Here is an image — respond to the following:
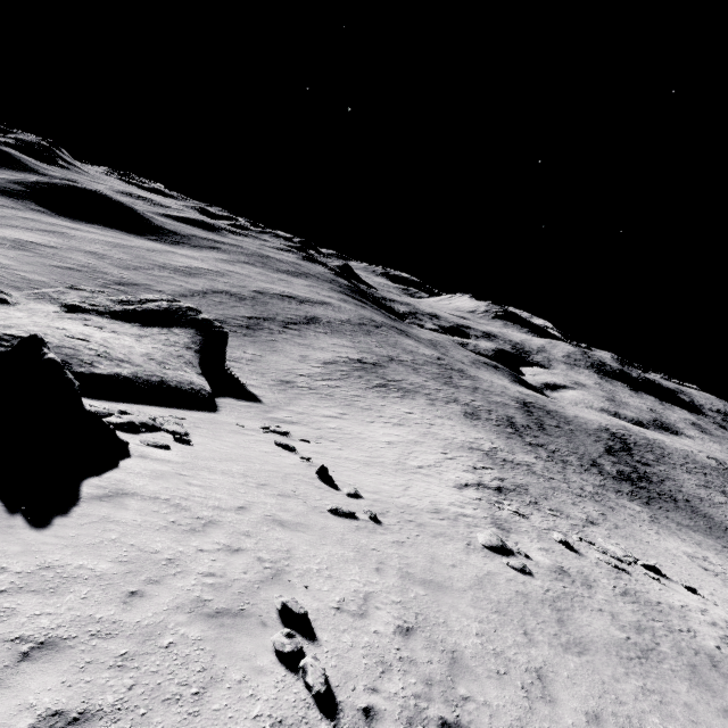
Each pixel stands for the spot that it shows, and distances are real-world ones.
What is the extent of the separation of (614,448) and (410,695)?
2664 inches

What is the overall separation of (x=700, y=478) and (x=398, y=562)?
250 ft

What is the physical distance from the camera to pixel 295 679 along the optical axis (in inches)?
220

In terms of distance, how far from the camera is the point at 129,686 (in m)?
4.52

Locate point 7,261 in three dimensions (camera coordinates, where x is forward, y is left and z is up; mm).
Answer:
(46844, 45892, 13248)

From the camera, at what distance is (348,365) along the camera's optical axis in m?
53.7

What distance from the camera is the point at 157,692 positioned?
4.59 meters

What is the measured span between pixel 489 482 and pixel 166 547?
76.7ft

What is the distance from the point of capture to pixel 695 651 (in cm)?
1203

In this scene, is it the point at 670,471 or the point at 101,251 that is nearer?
the point at 670,471

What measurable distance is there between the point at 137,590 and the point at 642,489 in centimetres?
5774

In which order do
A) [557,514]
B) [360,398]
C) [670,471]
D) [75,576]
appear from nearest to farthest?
[75,576], [557,514], [360,398], [670,471]

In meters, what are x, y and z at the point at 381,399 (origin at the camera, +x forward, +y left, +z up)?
(43.09, -2.09, -4.24)

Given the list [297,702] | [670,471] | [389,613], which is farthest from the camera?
[670,471]

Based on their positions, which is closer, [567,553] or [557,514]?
[567,553]

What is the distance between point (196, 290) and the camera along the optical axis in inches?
2657

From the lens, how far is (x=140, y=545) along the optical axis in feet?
23.2

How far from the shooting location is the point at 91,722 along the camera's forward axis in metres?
3.99

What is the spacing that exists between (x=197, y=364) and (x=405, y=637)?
88.8 ft

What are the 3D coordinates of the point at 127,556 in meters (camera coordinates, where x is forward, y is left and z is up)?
(6.66, 4.32, -3.53)

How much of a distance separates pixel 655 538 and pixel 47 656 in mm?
36954

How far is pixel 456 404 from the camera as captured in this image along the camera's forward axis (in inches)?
2012

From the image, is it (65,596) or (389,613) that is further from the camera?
(389,613)
